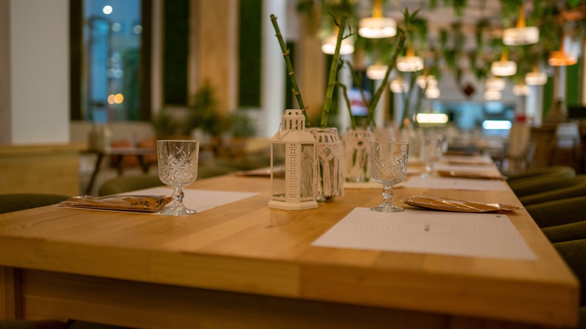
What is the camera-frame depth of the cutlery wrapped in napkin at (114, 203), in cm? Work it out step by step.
Edge pixels: (59, 202), (166, 205)
Real size across the line of sight ≈ 25.9 cm
Size in the image = √((166 − 59)² + (205 − 202)²) = 107 px
Focal length ≈ 540 px
Depth = focal length × real size / size in the image = 540 × 25.9 / 107 = 130.7 cm
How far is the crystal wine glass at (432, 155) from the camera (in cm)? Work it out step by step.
Edge pixels: (432, 134), (431, 177)
Real size across the line of sight ≈ 20.0 cm
Size in the image = √((432 − 431)² + (177 − 134)²) = 43 px
Depth = focal length × real size / size in the image = 540 × 20.0 / 43 = 251.2 cm
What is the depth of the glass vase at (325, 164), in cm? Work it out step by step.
Edge pixels: (322, 127), (333, 200)
Real size across the line of sight ≈ 20.3 cm
Size in the image = √((333 − 322)² + (200 − 127)²) = 74 px
Depth = focal length × real size / size in the image = 540 × 20.3 / 74 = 148.1 cm
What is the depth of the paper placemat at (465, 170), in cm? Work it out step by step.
Edge pixels: (435, 170), (500, 172)
Real size across the line of sight ≈ 32.2 cm
Size in the image = √((500 − 435)² + (172 − 170)²) = 65 px
Depth = focal length × real size / size in the image = 540 × 32.2 / 65 = 267.5 cm
